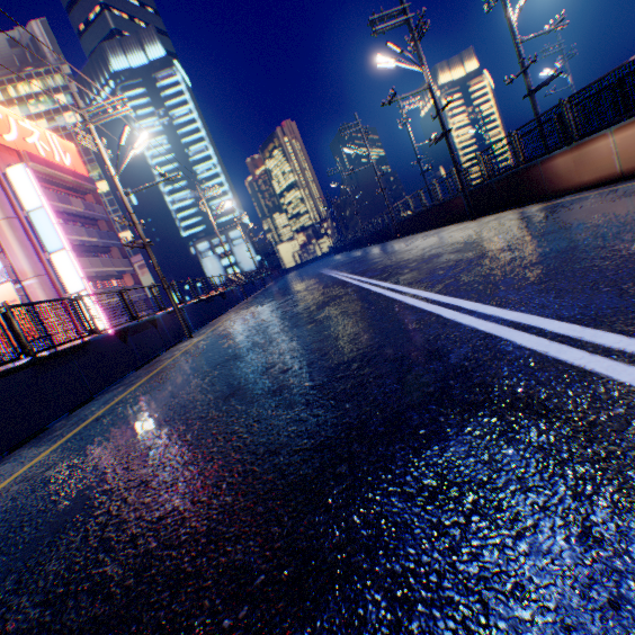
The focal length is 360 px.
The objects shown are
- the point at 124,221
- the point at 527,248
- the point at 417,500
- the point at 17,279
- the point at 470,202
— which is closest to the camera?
the point at 417,500

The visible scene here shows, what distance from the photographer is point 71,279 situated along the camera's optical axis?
96.3 ft

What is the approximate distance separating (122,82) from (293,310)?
291 ft

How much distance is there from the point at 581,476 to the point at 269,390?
3.00 meters

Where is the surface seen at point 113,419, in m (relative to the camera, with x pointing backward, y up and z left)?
(-5.72, -1.55, 3.11)

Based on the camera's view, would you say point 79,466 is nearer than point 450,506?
No

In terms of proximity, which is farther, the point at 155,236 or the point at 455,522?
the point at 155,236

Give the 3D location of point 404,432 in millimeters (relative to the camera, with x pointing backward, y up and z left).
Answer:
(-2075, -665, -510)

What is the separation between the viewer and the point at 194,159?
76.6 meters

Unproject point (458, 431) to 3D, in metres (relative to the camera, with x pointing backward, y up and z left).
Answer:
(-1.88, -0.60, -0.75)

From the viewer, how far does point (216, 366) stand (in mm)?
6518

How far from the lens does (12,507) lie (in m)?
3.66

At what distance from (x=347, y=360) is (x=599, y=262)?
2752 millimetres

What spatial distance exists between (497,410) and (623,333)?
0.99 meters

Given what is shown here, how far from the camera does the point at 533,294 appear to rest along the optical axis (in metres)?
3.42

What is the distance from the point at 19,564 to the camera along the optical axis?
2.49m

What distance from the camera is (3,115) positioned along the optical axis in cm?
3064

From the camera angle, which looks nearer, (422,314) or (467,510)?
(467,510)

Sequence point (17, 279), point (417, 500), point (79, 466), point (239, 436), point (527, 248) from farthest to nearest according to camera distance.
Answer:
1. point (17, 279)
2. point (527, 248)
3. point (79, 466)
4. point (239, 436)
5. point (417, 500)

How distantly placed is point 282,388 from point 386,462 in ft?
6.64

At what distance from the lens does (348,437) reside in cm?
229

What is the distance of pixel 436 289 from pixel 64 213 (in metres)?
40.9

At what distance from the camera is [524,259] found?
16.2ft
